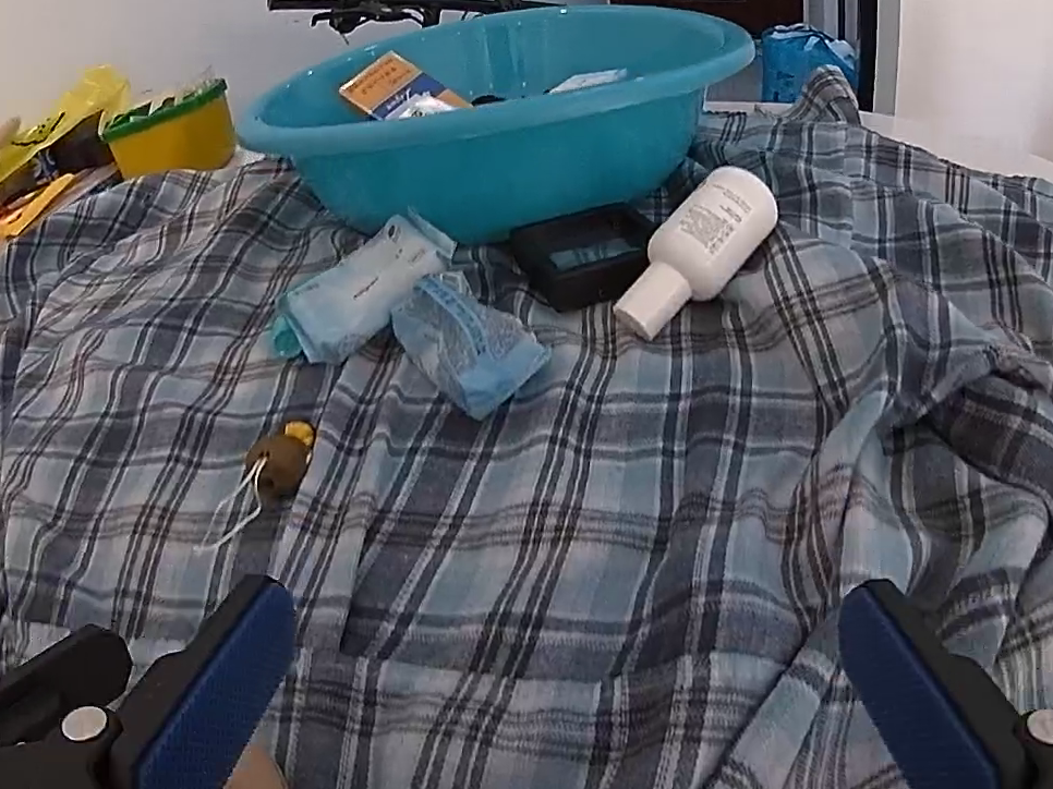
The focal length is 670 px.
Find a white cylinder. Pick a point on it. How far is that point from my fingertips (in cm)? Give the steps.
Where the fingertips would meet: pixel (568, 576), depth: about 12.9 cm
White cylinder: pixel (725, 216), depth: about 28.0 cm
Ahead = object depth - fingertip depth = 28.0 - 12.9 = 15.1 cm
Right of the fingertips: about 7.0 cm
Down from the fingertips: about -11.3 cm
Total distance = sqrt(ahead^2 + right^2 + down^2) = sqrt(15.1^2 + 7.0^2 + (-11.3)^2) = 20.1 cm
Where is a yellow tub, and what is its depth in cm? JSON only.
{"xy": [185, 128], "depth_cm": 56.6}
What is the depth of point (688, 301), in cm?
29.3
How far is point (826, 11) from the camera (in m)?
2.830
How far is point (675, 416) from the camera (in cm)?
25.9
